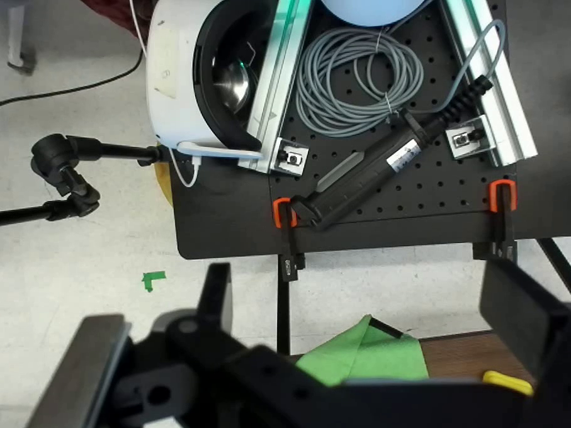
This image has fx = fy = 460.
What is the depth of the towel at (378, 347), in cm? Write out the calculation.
Actual size ≈ 16.0 cm
Edges: (305, 353), (421, 345)
Size in pixels = √((421 - 305)² + (353 - 345)²) = 116 px
Distance from the camera = focal length · actual size / size in pixels = 460 · 16.0 / 116 = 63.4 cm
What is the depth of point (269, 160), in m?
0.603
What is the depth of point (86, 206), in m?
0.612
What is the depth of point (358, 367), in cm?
63.6
